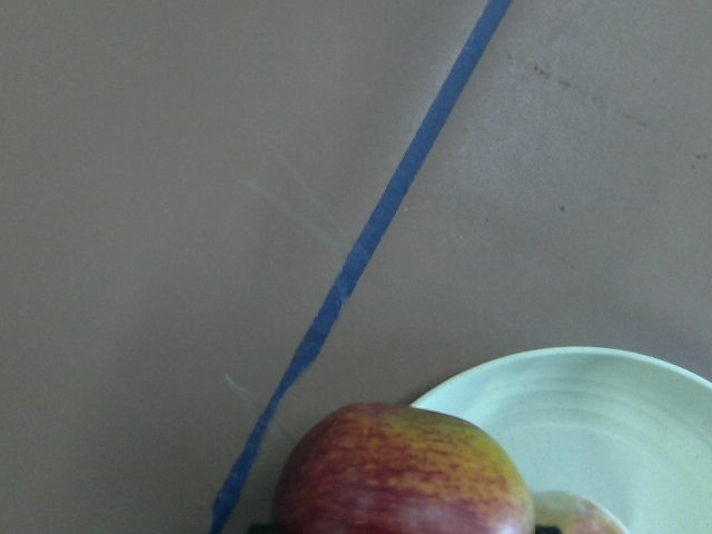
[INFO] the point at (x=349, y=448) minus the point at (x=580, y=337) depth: -8.3cm
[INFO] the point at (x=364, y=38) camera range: 26.0cm
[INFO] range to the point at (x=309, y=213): 25.4cm
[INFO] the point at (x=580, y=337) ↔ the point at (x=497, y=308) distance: 4.2cm
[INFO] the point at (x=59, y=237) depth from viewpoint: 25.2cm
